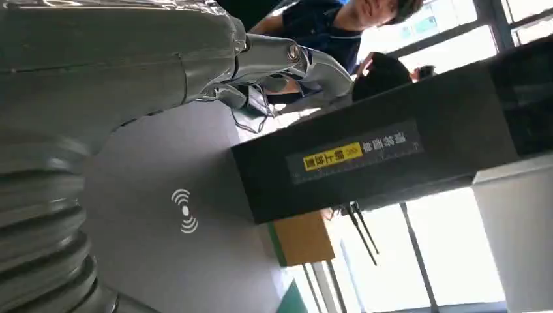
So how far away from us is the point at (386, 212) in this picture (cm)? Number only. 274.2
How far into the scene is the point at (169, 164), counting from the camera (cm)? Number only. 32.1
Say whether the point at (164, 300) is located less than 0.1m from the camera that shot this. no
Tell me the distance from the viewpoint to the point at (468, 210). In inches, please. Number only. 96.2
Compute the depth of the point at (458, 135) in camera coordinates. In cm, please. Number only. 36.2
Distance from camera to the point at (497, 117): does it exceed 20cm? yes
